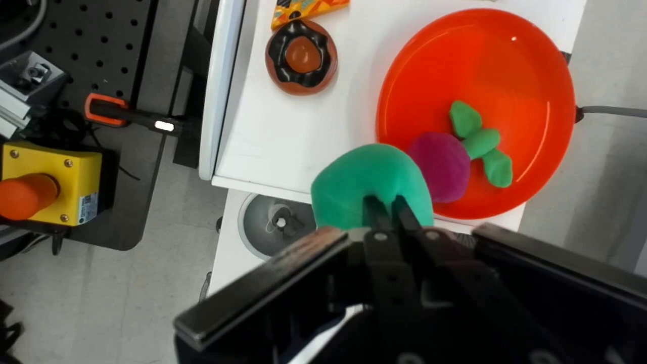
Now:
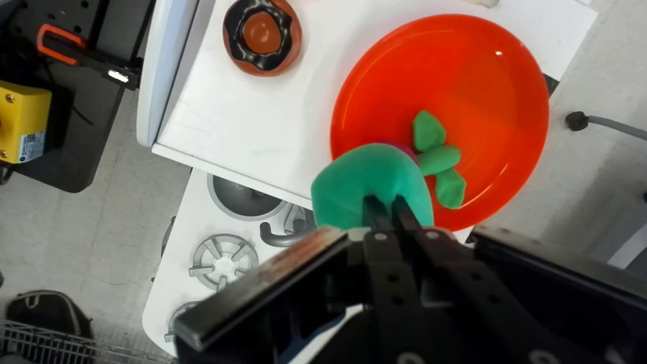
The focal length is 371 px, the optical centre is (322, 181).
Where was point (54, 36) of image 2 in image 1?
[100, 102]
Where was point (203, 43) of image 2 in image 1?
[248, 76]
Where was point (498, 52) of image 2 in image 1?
[513, 38]
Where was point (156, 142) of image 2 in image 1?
[215, 175]
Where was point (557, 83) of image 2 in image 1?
[569, 55]
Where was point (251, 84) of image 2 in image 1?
[296, 104]
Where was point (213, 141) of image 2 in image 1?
[267, 165]
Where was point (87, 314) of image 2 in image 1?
out of view
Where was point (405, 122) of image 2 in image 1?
[442, 113]
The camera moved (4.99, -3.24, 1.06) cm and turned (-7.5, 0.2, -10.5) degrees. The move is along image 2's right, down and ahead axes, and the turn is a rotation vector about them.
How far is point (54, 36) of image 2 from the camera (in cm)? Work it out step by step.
Match in image 1: (100, 102)
Lens distortion: small
Without the rotation = (100, 102) rotated by (7.5, -0.2, 10.5) degrees = (112, 8)
Shift in x = 112 - 54 = 58 px
Pixels from centre = 112 - 322 = -210 px
Depth = (focal length · move right - pixels from centre · move ahead) / shift = (371 · 4.99 - (-210) · 1.06) / 58 = (1851.29 - (-222.6)) / 58 = 2073.89 / 58 = 35.8 cm
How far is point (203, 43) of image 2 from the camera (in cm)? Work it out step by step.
Match in image 1: (248, 76)
Lens distortion: small
Without the rotation = (248, 76) rotated by (7.5, -0.2, 10.5) degrees = (269, 9)
Shift in x = 269 - 203 = 66 px
Pixels from centre = 269 - 322 = -53 px
Depth = (focal length · move right - pixels from centre · move ahead) / shift = (371 · 4.99 - (-53) · 1.06) / 66 = (1851.29 - (-56.18)) / 66 = 1907.47 / 66 = 28.9 cm
